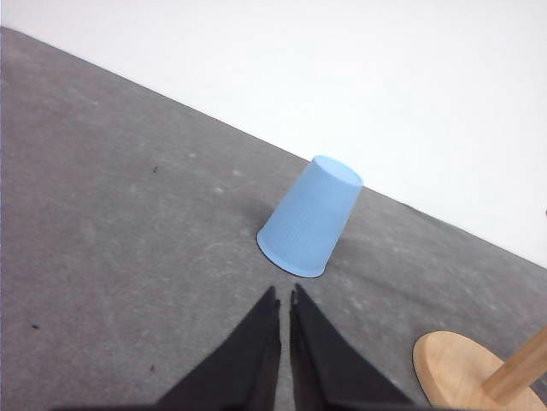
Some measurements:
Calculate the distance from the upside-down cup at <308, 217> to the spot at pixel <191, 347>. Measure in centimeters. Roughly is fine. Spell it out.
seventeen centimetres

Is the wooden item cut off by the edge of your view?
Yes, it is.

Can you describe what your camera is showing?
A blue tapered object stands on a dark grey surface against a pale background, with part of a round wooden item at the lower right and dark gripper fingers at the bottom edge.

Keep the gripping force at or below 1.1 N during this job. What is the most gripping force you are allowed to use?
I may use at most 1.1 N of gripping force.

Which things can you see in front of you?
A blue tapered object, a round wooden item, a dark surface and gripper fingers.

